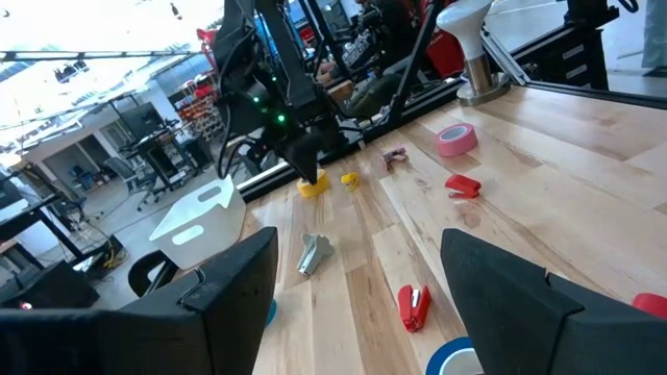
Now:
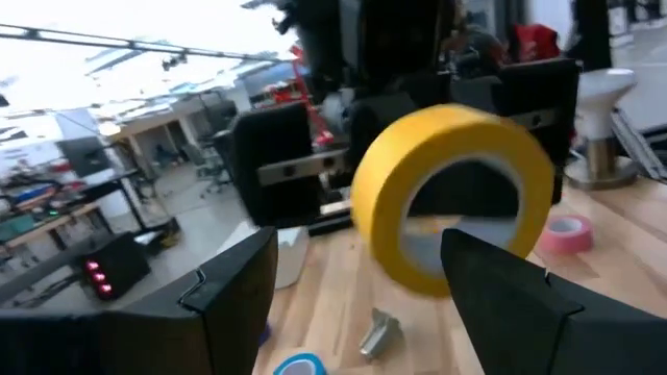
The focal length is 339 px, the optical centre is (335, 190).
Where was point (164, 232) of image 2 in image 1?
[104, 254]
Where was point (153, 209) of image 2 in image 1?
[87, 234]
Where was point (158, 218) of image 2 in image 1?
[95, 241]
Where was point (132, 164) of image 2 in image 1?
[49, 190]
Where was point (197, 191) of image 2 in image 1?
[132, 205]
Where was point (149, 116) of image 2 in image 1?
[55, 136]
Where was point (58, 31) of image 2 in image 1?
out of view
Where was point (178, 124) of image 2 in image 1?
[94, 139]
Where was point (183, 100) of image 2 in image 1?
[93, 112]
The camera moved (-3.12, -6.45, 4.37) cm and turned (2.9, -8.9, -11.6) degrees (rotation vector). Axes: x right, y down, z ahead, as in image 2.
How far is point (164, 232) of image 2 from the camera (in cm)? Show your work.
In image 1: (104, 254)
Lens distortion: small
With the camera's turn undone = (104, 254) rotated by (-2.9, 8.9, 11.6) degrees = (164, 226)
Shift in y = 226 - 232 = -6 px, too small to triangulate
Depth ≈ 414.2 cm
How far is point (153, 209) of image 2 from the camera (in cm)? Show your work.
In image 1: (87, 234)
Lens distortion: small
With the camera's turn undone = (87, 234) rotated by (-2.9, 8.9, 11.6) degrees = (154, 205)
Shift in y = 205 - 209 = -4 px, too small to triangulate
Depth ≈ 464.9 cm
